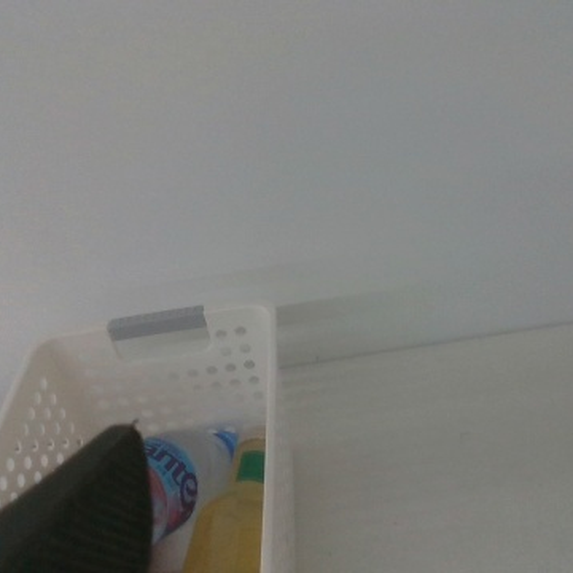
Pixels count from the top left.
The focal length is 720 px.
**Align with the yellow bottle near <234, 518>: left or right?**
Left.

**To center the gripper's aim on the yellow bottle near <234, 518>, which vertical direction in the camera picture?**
Down.

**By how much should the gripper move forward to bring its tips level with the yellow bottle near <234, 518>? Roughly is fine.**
32 cm.

